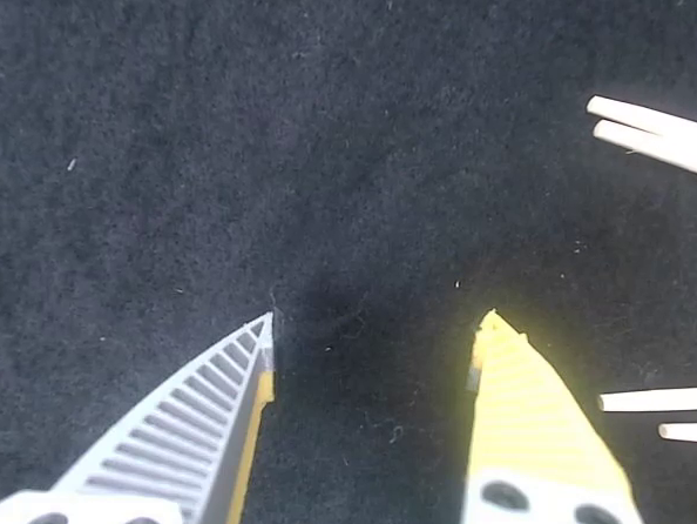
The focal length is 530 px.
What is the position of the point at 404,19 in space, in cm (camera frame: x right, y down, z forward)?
(1.3, -5.7, 12.6)

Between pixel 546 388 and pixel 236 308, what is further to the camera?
pixel 236 308

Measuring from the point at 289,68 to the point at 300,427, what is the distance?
88 millimetres

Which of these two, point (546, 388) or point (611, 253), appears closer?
point (546, 388)

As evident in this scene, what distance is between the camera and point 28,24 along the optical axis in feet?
0.399

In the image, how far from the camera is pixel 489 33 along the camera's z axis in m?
0.127

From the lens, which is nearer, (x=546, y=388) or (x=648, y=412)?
(x=546, y=388)

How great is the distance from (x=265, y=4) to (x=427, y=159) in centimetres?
5.3

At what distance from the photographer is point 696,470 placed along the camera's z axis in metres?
0.142

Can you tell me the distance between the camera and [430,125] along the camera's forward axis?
0.129 metres

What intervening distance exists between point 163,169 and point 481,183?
77 millimetres

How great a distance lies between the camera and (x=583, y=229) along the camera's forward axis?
13.4 cm

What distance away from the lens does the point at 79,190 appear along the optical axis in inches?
5.01

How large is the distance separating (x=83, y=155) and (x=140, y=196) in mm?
16

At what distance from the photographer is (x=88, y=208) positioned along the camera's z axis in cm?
12.8

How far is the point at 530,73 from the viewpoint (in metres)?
0.129

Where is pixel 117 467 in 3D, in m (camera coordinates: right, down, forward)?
(-0.035, 0.031, 0.082)

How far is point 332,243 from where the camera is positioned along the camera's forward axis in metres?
0.131

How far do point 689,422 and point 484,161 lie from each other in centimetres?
8.6

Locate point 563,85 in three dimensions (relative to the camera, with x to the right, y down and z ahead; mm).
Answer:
(52, -43, 130)

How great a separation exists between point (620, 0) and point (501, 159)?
0.153 ft
